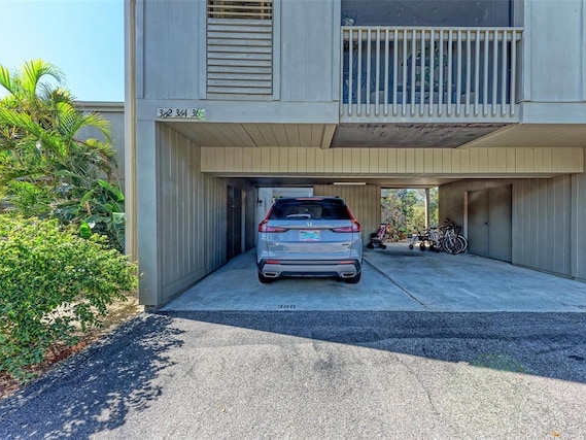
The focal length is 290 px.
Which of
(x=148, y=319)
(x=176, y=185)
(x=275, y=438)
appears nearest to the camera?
(x=275, y=438)

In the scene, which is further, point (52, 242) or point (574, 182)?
point (574, 182)

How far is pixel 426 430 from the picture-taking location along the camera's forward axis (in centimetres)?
170

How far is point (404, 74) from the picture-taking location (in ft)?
12.9

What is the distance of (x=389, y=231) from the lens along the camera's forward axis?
12774 mm

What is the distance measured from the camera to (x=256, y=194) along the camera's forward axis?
10963mm

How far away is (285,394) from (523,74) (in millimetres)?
4815

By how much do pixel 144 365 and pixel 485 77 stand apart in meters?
5.24

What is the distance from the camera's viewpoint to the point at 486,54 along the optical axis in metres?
3.89

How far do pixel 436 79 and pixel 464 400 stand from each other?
13.9 feet

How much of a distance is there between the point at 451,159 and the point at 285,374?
16.3ft

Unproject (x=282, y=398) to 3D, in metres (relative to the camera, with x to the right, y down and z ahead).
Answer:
(-0.07, 1.26, 2.04)

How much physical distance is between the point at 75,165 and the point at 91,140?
23.5 inches

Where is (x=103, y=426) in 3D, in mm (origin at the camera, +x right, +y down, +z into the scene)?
(-1157, 1265, 1836)

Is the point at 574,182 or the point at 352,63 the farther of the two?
the point at 574,182

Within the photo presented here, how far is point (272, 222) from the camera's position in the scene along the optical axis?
423 cm

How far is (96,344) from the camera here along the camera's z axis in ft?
9.69

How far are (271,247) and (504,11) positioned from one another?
19.2ft

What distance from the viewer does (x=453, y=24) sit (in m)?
5.79

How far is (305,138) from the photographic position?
4.74m

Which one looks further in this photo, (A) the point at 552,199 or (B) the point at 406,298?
(A) the point at 552,199

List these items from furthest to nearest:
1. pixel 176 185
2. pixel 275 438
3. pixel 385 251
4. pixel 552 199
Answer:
pixel 385 251
pixel 552 199
pixel 176 185
pixel 275 438

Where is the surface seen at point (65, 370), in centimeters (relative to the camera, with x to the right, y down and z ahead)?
(-189, 125, 251)
